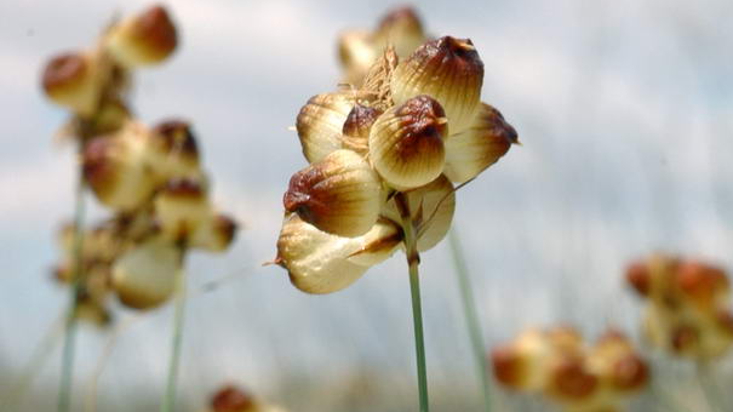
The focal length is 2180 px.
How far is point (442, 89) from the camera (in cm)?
22.6
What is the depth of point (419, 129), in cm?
22.1
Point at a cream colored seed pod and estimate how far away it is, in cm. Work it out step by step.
Location: (331, 255)
Edges: (274, 263), (401, 242)
Apparent size = sqrt((401 - 274)^2 + (263 - 242)^2) = 129 px
Physical size: about 1.4 cm
Distance from the camera = focal length * physical size / apparent size = 2180 * 1.4 / 129 = 23.7 cm
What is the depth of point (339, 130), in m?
0.23
